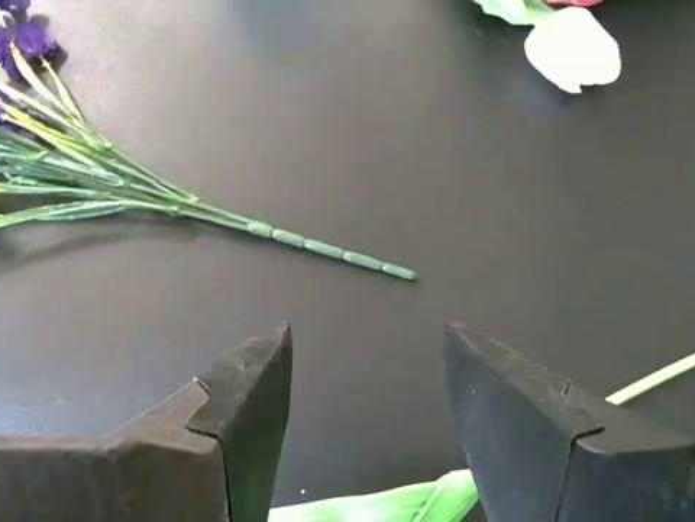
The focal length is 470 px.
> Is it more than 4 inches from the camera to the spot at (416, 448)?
Yes.
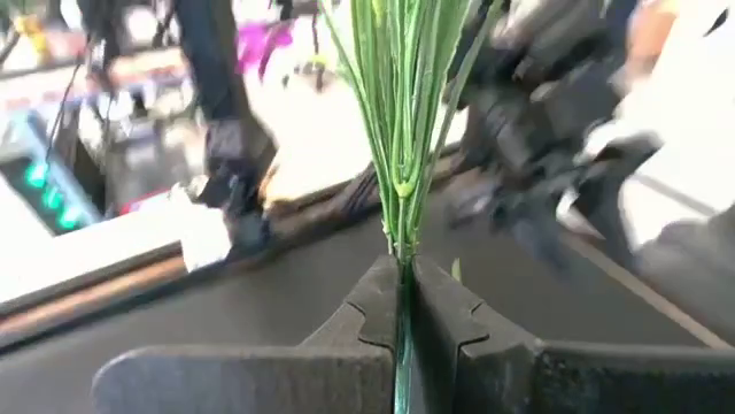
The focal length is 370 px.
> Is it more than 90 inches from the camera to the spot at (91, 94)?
No.
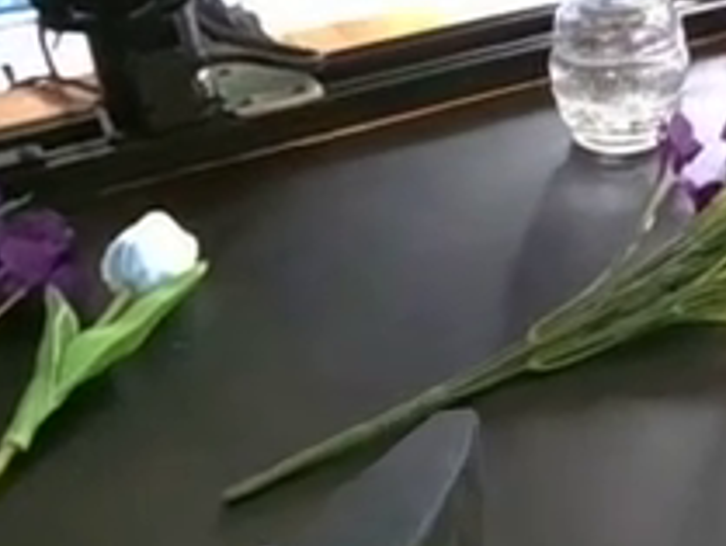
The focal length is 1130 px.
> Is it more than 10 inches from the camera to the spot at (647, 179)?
Yes.
